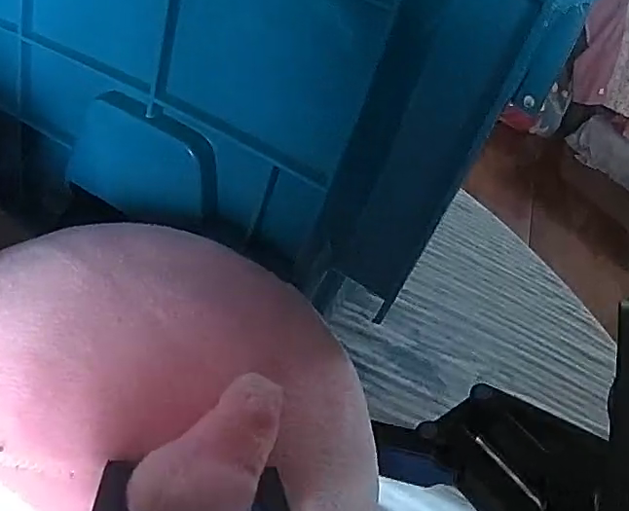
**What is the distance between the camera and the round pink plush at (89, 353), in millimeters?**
122

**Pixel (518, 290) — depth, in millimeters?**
470

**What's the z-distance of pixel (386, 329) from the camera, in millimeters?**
371

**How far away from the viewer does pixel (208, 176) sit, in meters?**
0.167

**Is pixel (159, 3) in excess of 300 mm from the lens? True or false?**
false

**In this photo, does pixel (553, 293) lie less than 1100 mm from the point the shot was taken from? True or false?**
true

